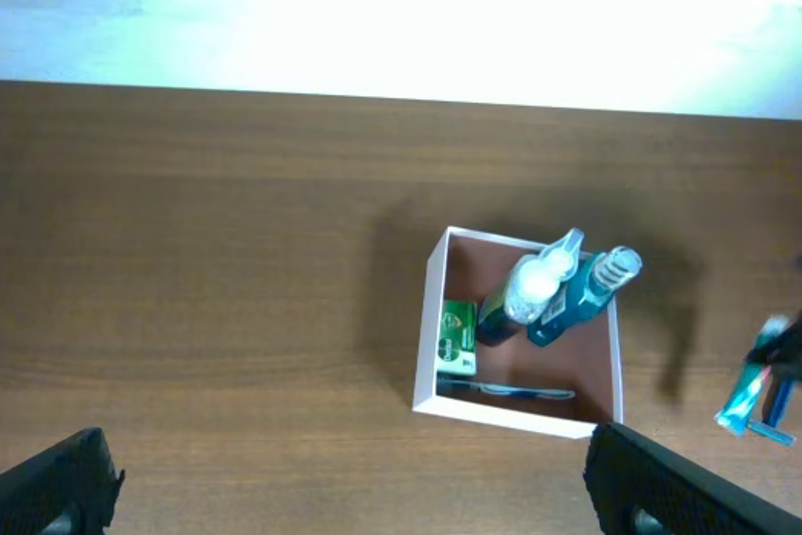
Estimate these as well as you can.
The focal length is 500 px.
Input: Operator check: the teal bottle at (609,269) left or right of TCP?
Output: right
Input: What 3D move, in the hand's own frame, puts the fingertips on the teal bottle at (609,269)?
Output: 9.2 in to the right, 4.9 in down, 13.8 in forward
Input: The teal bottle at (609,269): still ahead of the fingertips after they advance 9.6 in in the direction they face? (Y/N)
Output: Y
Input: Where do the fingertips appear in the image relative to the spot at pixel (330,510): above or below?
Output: above
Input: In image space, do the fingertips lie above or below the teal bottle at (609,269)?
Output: below
